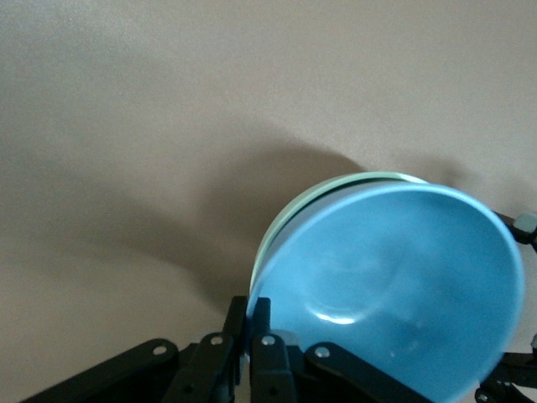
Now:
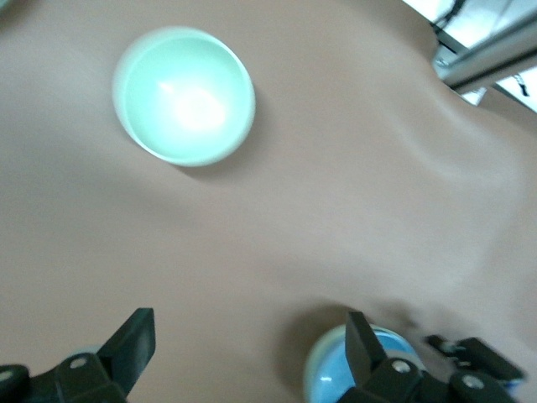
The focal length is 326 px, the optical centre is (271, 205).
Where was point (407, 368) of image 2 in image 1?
on the gripper
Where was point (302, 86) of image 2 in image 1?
out of view
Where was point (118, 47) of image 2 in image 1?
out of view
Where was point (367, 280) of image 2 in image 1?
[373, 100]
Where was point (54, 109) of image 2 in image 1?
out of view
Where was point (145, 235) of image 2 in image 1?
out of view
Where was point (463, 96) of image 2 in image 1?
out of view
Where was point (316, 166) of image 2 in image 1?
out of view
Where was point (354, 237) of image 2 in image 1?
out of view
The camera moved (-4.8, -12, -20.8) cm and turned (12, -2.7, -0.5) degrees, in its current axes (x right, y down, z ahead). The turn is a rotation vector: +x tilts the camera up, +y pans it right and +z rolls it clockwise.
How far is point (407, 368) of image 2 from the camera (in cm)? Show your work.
Match in image 1: it moves with the camera, so can't triangulate
Estimated depth ≈ 10.2 cm
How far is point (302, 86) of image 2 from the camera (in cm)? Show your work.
Match in image 1: out of view, so can't triangulate
Estimated depth ≈ 39.4 cm
